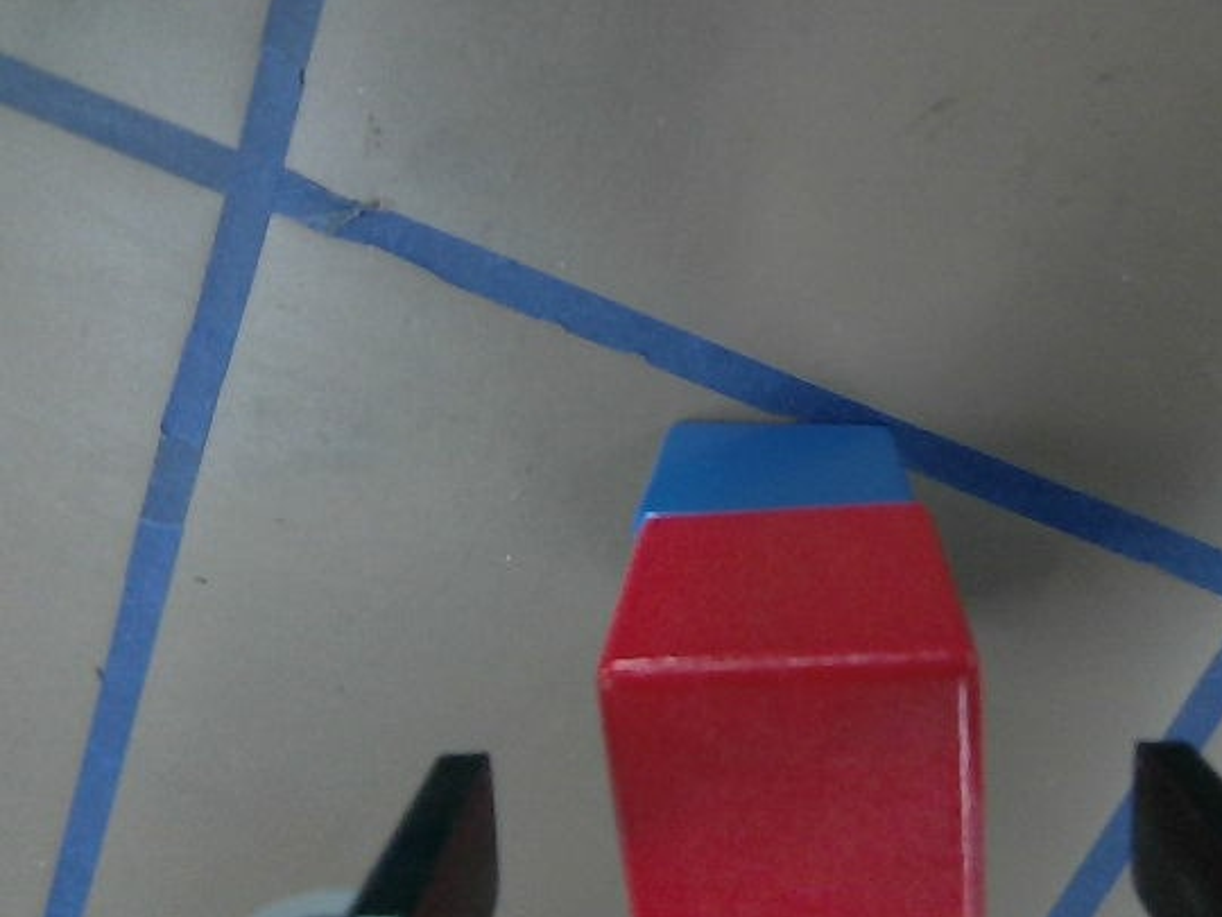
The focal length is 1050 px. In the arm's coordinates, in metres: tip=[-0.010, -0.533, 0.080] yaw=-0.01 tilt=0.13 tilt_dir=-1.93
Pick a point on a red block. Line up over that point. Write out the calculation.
Red block: at (793, 687)
Going straight down, the gripper lands at: (806, 770)
Error right in the image ≈ -0.002 m
Error up in the image ≈ 0.024 m
Image right, in the arm's axes = (cos(yaw), sin(yaw)) = (cos(-0.01), sin(-0.01)) = (1.000, -0.010)
Image up, in the arm's axes = (-sin(yaw), cos(yaw)) = (0.010, 1.000)
Move = error right · image right + error up · image up = -0.002 · (1.000, -0.010) + 0.024 · (0.010, 1.000) = (-0.002, 0.024) m
Goal = tip + move = (-0.010, -0.533) + (-0.002, 0.024) = (-0.012, -0.509) m
Length of the move = √((-0.002)² + 0.024²) = 0.024 m
Lined up before the move (within 0.02 m)? 0.024 ≥ 0.02, so no
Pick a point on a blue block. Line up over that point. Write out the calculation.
Blue block: at (716, 465)
Going straight down, the gripper lands at: (806, 770)
Error right in the image ≈ -0.015 m
Error up in the image ≈ 0.033 m
Image right, in the arm's axes = (cos(yaw), sin(yaw)) = (cos(-0.01), sin(-0.01)) = (1.000, -0.010)
Image up, in the arm's axes = (-sin(yaw), cos(yaw)) = (0.010, 1.000)
Move = error right · image right + error up · image up = -0.015 · (1.000, -0.010) + 0.033 · (0.010, 1.000) = (-0.015, 0.033) m
Goal = tip + move = (-0.010, -0.533) + (-0.015, 0.033) = (-0.025, -0.500) m
Length of the move = √((-0.015)² + 0.033²) = 0.036 m
Lined up before the move (within 0.02 m)? 0.036 ≥ 0.02, so no
